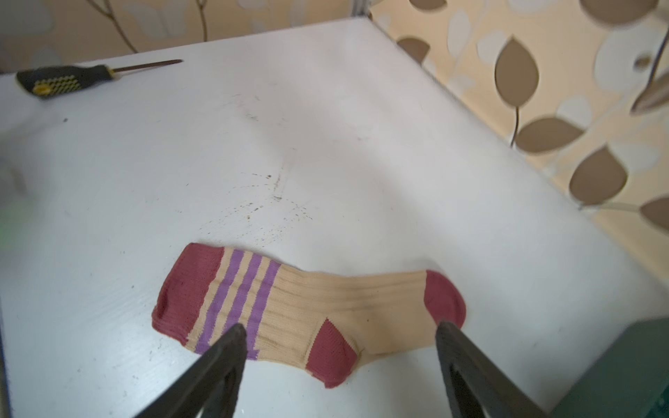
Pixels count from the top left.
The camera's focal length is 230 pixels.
Q1. Identify whichever of the surface at column 112, row 209 and the surface at column 185, row 93 lies farther from the camera.
A1. the surface at column 185, row 93

Q2. I'm checking: the surface at column 504, row 105 further than 20 cm from the camera?
A2. yes

Q3. Which one is more in the foreground, the surface at column 428, row 145 or the surface at column 215, row 347?
A3. the surface at column 215, row 347

Q4. Estimate the distance between the camera and the surface at column 113, row 353. (Unit: cm)
A4. 20.6 cm

